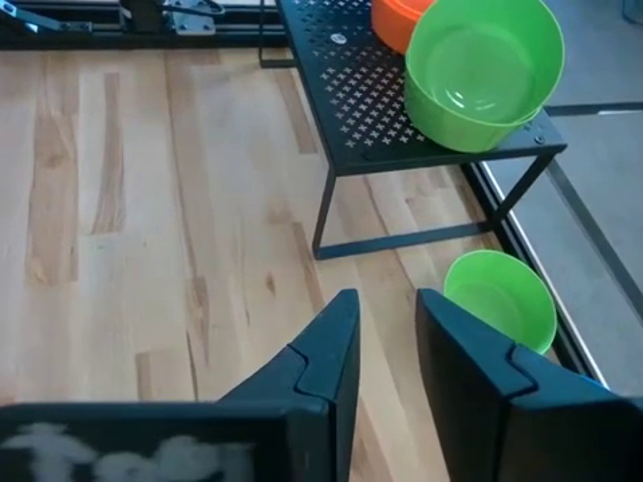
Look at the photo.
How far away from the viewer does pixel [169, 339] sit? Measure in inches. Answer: Maybe 15.9 inches.
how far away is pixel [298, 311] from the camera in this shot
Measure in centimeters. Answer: That's 43.3 centimeters.
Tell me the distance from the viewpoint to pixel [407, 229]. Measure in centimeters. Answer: About 50.3 centimeters.
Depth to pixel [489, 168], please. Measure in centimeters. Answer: It's 54.9 centimeters away.
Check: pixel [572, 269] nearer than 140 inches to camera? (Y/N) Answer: Y
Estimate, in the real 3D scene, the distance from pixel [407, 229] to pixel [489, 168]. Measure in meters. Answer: I get 0.150 meters.
